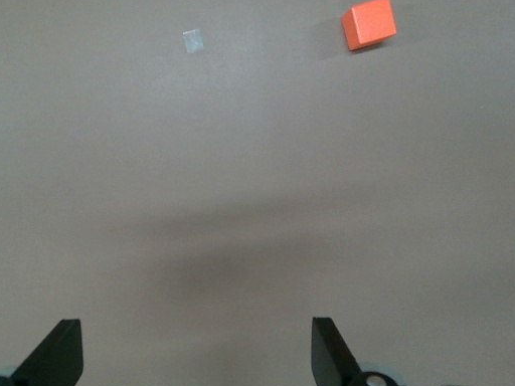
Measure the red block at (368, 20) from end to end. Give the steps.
Physical span ≈ 5.3 cm
Edges: (363, 3), (375, 44)
Span in pixels = √((375 - 363)² + (44 - 3)²) = 43 px
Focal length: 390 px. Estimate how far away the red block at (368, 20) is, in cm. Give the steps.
Depth = focal length · physical span / span in pixels = 390 · 5.3 / 43 = 48.1 cm
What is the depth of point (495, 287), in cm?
58.5
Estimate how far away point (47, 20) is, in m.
0.545
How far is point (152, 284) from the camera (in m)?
0.597
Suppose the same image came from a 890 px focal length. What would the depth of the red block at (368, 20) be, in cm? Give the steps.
Depth = focal length · physical span / span in pixels = 890 · 5.3 / 43 = 109.7 cm
